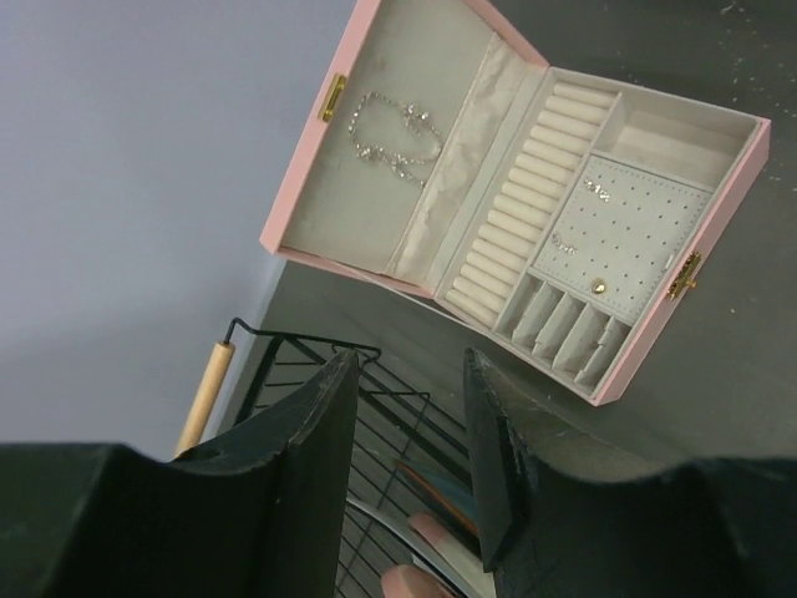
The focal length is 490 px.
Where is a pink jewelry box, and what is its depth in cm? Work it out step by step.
Location: (570, 208)
Edge pixels: (460, 319), (566, 70)
Apparent size = sqrt((566 - 460)^2 + (319 - 70)^2) = 271 px
Actual size ≈ 23.0 cm
Depth = focal length * actual size / apparent size = 490 * 23.0 / 271 = 41.6 cm
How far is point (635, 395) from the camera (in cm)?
42.1
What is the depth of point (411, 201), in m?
0.417
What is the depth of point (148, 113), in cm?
52.1
